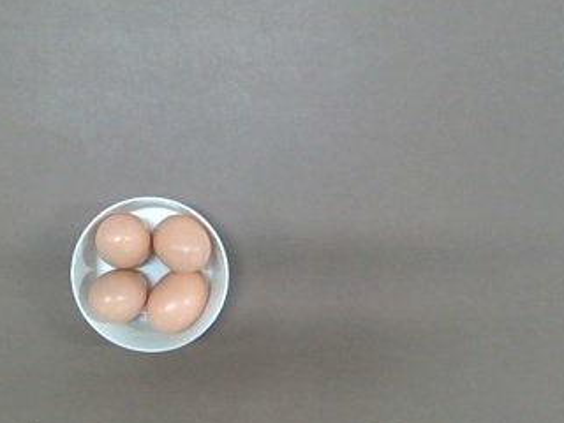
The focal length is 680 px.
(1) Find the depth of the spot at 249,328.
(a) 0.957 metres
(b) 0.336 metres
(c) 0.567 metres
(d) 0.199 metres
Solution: (c)
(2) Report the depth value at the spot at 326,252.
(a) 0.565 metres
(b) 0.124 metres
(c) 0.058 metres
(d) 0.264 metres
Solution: (a)
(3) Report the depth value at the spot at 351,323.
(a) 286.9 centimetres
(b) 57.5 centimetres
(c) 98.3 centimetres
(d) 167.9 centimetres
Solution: (b)
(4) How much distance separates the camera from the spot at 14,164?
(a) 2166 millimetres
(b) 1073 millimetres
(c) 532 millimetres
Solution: (c)
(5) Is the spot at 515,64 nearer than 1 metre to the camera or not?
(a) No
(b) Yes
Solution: (b)
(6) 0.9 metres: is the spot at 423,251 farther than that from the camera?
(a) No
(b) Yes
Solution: (a)
